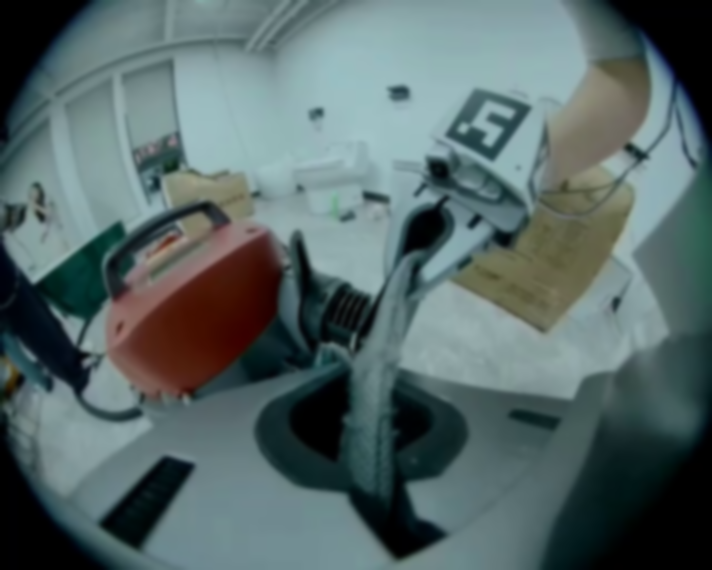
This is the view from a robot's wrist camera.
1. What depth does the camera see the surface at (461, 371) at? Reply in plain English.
I'd say 436 mm.
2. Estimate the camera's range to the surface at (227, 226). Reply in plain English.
That's 147 mm.
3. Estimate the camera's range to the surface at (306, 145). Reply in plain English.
I'd say 1950 mm.
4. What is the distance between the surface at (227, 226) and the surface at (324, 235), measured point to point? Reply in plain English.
Best guess: 1016 mm.
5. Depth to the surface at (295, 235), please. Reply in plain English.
Its depth is about 114 mm.
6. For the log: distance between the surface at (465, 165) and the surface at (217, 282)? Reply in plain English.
194 mm
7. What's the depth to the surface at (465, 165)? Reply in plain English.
The depth is 100 mm.
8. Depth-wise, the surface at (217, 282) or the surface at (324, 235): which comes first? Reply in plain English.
The surface at (217, 282) is the nearer one.
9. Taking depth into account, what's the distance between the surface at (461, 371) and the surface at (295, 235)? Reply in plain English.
Around 586 mm.
